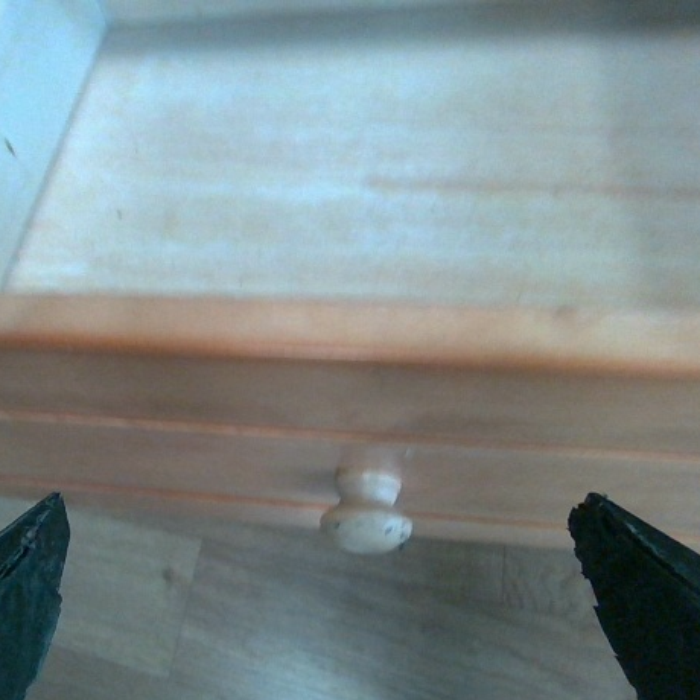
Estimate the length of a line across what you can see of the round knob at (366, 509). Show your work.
Actual span ≈ 2.2 cm
Opposite edges: (366, 470), (366, 553)
Span in pixels = 553 - 470 = 83 px
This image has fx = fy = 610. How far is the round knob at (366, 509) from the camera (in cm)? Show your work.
Distance = focal length × actual span / span in pixels = 610 × 2.2 / 83 = 16.2 cm
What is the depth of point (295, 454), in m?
0.17
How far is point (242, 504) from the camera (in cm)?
22.2
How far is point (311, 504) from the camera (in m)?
0.21
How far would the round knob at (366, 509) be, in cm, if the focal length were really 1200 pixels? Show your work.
Distance = focal length × actual span / span in pixels = 1200 × 2.2 / 83 = 31.8 cm
